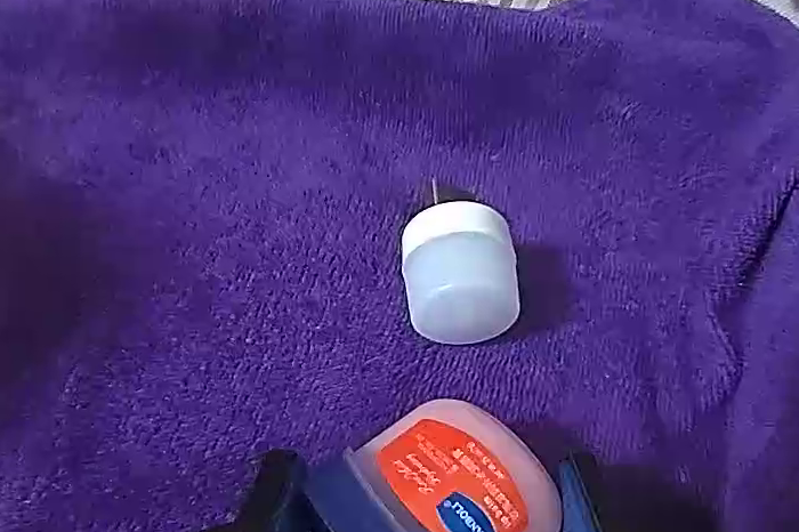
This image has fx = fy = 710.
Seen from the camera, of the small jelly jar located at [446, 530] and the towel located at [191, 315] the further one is the towel.
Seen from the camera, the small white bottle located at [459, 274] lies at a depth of fourteen centimetres.
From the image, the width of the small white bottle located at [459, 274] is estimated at two centimetres.
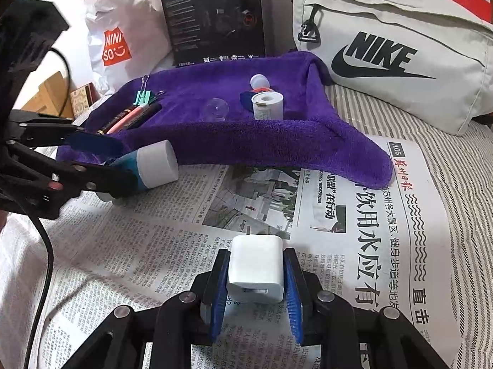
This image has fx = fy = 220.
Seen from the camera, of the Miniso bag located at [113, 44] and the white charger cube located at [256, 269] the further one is the Miniso bag.
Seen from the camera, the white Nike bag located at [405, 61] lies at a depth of eighteen centimetres.
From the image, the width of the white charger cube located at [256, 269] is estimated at three centimetres.
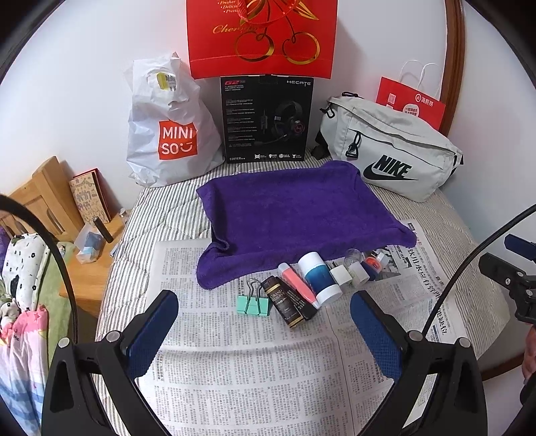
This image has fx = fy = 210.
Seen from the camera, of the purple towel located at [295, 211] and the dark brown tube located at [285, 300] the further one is the purple towel.
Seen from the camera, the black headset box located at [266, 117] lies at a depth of forty-three centimetres.
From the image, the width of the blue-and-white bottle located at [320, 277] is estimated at four centimetres.
